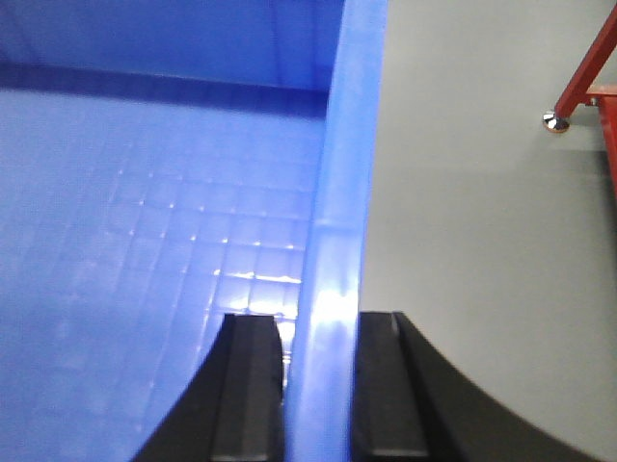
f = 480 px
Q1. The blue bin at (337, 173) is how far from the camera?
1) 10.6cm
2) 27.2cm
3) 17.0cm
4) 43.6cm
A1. 3) 17.0cm

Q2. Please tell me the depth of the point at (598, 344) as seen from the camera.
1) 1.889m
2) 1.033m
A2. 2) 1.033m

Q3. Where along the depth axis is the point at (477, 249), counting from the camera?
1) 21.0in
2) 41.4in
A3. 2) 41.4in

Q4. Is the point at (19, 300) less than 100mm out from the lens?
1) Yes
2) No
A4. 2) No

